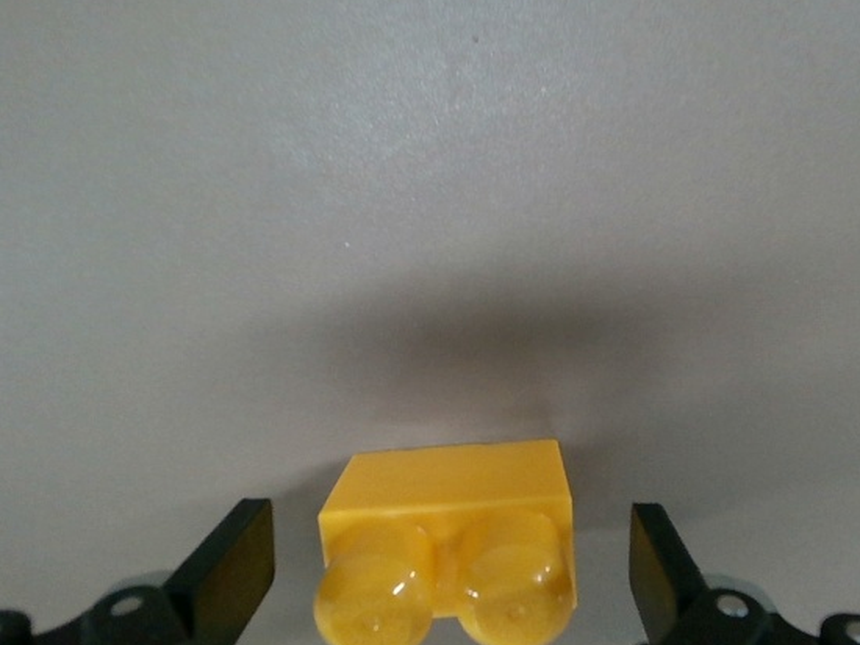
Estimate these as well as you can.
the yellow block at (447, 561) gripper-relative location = left: 0.0 centimeters; down: 0.2 centimeters; back: 2.1 centimeters
